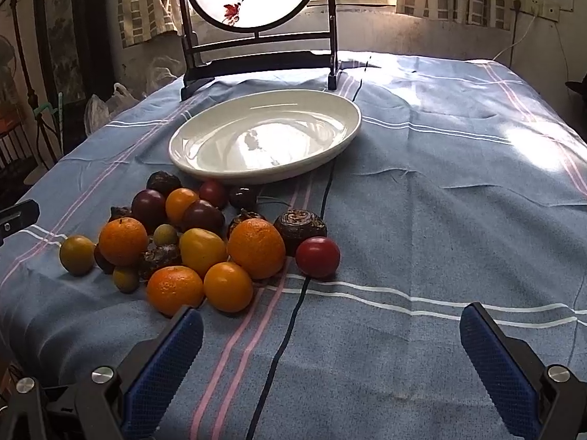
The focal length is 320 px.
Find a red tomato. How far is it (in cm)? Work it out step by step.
Location: (318, 256)
Edges: (295, 257), (340, 257)
Size in pixels = 340 − 295 = 45 px
Real size ≈ 3.3 cm
Distance = focal length × real size / size in pixels = 320 × 3.3 / 45 = 23.5 cm
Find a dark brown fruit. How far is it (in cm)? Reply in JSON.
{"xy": [298, 225], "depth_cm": 25.5}
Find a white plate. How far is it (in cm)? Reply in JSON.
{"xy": [272, 136], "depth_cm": 42.0}
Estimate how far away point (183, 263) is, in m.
0.238
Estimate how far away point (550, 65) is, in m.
1.039
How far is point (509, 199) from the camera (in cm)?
28.6
